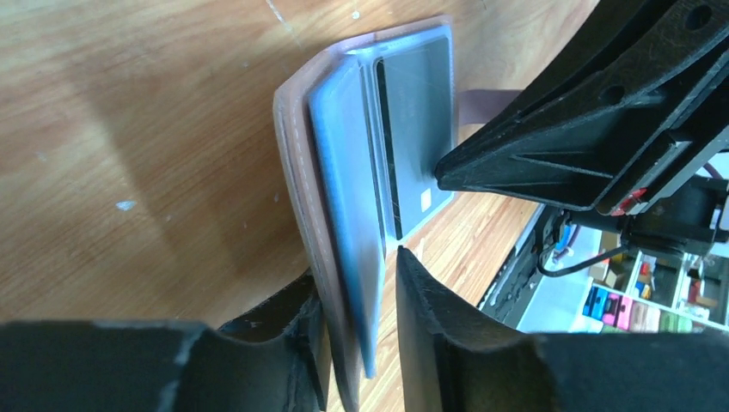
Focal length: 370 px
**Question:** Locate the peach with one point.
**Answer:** peach not found

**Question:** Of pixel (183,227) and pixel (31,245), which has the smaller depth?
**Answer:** pixel (31,245)

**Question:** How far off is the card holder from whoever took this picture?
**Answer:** 3.7 inches

